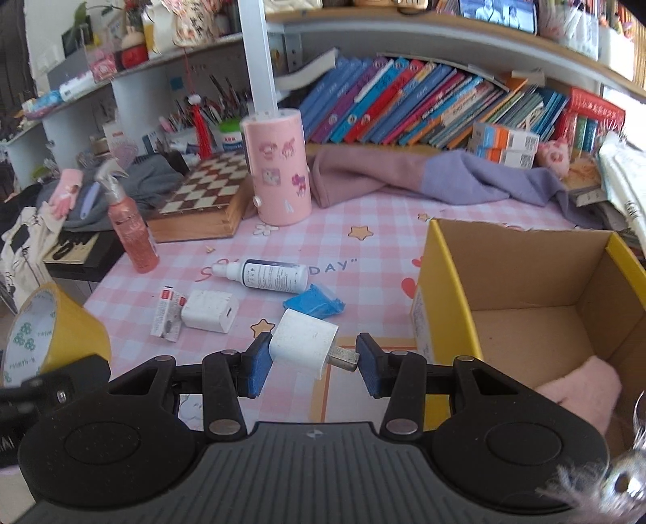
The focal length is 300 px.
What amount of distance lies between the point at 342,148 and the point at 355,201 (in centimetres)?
11.0

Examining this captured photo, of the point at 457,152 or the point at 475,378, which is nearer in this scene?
the point at 475,378

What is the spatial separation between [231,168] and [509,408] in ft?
1.86

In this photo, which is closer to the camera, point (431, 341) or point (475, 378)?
point (475, 378)

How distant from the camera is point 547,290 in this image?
0.874 feet

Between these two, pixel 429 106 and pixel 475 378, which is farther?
pixel 429 106

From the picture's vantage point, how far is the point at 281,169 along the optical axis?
0.40 m

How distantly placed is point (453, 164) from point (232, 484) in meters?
0.54

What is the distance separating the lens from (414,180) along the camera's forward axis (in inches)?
18.49

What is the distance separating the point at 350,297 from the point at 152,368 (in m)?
0.27

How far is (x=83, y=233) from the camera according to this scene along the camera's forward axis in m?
0.48

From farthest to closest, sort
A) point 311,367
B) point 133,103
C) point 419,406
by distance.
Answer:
point 133,103, point 311,367, point 419,406

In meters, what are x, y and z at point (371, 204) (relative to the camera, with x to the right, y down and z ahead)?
(0.098, -0.106, 0.487)

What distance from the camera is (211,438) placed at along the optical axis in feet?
0.17

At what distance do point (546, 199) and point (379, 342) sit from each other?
496 millimetres

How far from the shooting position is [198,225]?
43.0 cm

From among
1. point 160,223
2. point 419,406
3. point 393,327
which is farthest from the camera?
point 160,223

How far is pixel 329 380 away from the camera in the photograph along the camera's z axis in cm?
26.2

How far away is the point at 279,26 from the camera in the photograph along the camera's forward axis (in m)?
0.45

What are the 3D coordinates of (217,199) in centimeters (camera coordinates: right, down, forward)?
(-14.5, -10.6, 44.3)

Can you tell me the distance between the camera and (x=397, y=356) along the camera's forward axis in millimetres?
98

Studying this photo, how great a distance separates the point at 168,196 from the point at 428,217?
1.454ft

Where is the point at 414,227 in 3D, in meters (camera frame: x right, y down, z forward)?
(0.152, -0.061, 0.430)
